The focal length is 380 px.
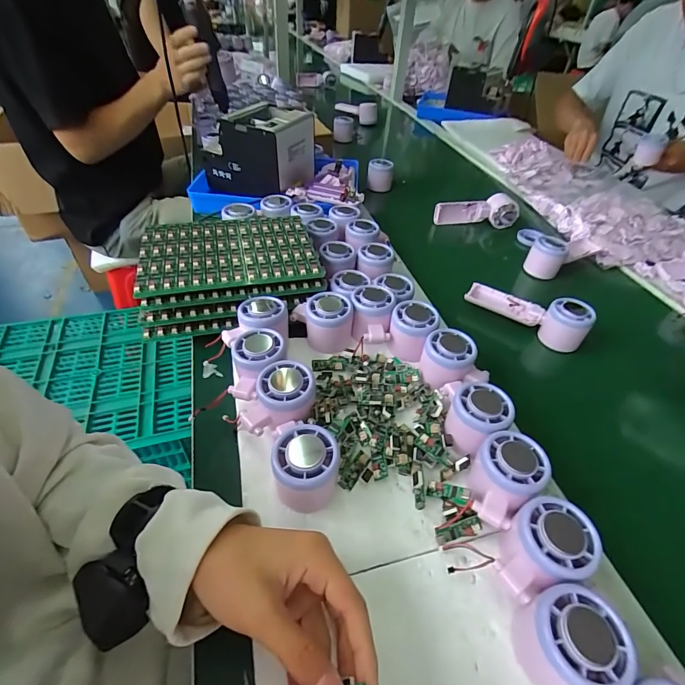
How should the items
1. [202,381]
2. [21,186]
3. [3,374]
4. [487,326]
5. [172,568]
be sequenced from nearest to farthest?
[172,568] → [3,374] → [202,381] → [487,326] → [21,186]

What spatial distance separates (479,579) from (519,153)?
1013mm

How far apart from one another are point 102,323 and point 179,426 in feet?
1.298

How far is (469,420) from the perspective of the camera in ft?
1.130

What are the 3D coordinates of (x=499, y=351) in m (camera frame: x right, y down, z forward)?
(0.240, 0.014, 0.570)

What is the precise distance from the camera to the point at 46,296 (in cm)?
153.3

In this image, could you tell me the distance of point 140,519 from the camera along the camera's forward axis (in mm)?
269

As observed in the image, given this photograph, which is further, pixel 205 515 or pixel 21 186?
pixel 21 186

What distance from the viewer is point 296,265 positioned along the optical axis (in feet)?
1.588

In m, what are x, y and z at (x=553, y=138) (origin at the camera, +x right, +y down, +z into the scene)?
(0.735, -0.708, 1.293)

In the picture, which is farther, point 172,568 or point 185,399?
point 185,399

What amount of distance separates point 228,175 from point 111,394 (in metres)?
0.522

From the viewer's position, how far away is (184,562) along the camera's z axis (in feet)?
0.781

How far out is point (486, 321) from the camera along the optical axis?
56.3 cm

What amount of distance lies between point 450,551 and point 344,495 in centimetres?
9.9

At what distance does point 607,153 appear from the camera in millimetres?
1146

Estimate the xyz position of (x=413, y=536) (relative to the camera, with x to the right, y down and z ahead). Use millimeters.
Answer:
(61, 165, 319)

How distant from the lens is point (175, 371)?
88.0cm

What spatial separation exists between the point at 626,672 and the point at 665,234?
79.1cm

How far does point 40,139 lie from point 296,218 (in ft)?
2.266

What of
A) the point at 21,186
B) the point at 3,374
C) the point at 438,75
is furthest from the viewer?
the point at 438,75

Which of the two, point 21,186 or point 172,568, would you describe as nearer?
point 172,568

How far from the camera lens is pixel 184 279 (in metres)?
0.448
